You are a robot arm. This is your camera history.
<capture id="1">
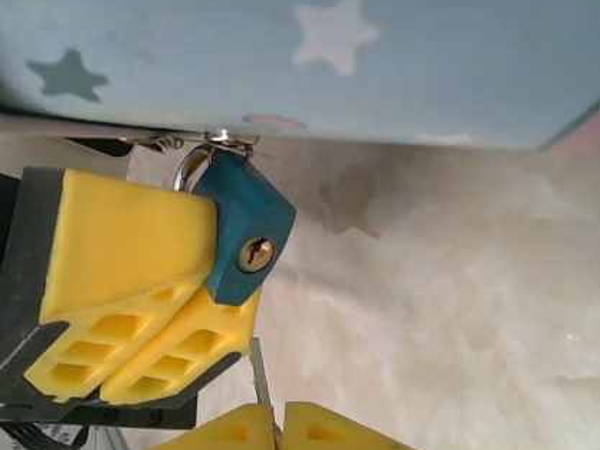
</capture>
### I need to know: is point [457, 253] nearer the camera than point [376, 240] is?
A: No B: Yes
B: Yes

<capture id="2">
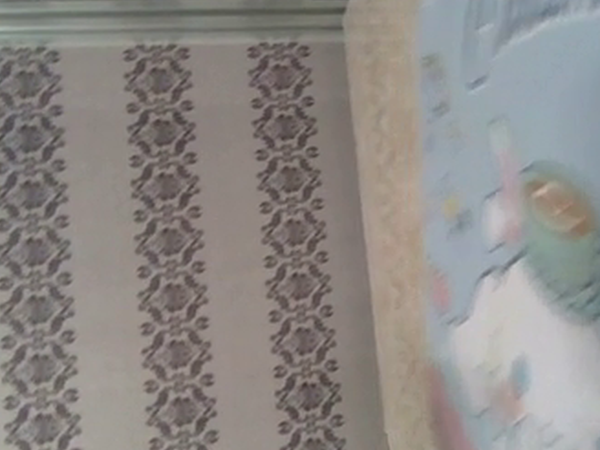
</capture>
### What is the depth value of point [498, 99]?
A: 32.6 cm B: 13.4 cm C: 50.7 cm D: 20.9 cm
B: 13.4 cm

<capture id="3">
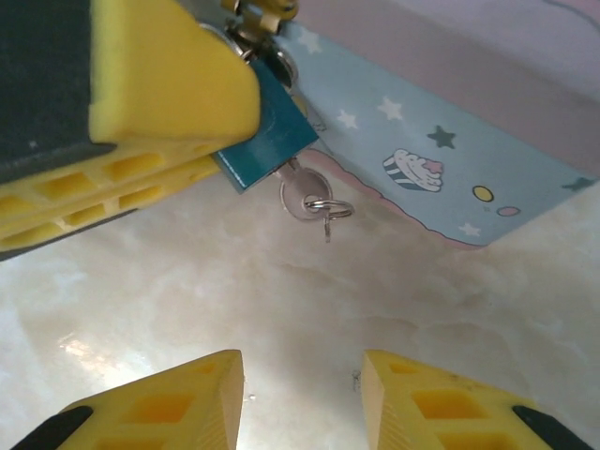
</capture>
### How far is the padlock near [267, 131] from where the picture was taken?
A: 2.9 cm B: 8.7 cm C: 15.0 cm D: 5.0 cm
B: 8.7 cm

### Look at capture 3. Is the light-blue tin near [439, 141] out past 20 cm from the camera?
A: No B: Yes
A: No

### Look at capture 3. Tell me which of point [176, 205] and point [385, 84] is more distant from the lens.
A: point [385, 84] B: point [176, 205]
B: point [176, 205]

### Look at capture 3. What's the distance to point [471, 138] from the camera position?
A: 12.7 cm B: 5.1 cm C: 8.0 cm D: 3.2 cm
C: 8.0 cm

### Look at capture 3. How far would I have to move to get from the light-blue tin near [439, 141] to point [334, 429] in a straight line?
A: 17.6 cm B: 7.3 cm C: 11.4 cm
C: 11.4 cm

